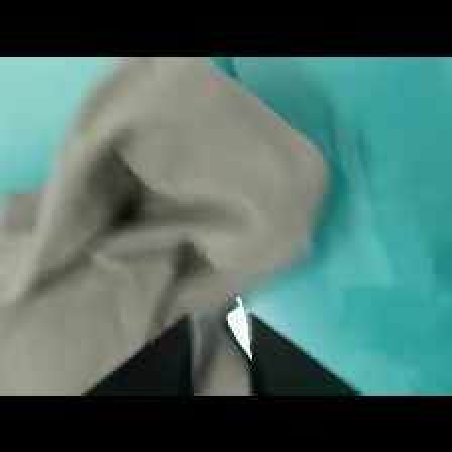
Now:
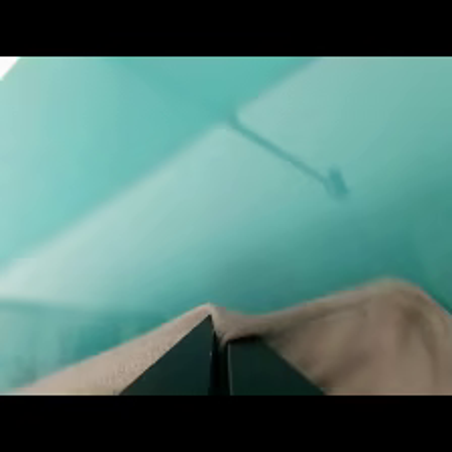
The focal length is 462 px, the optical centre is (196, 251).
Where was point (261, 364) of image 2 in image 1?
on the gripper
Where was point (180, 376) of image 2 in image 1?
on the gripper
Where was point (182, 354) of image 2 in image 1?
on the gripper
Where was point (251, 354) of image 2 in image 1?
on the gripper
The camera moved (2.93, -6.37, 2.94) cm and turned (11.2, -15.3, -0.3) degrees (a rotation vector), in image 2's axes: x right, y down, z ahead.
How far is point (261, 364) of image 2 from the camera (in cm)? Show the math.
In image 1: it moves with the camera, so can't triangulate
Depth by eye ≈ 14.4 cm
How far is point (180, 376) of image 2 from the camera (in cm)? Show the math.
In image 1: it moves with the camera, so can't triangulate
Depth by eye ≈ 13.6 cm
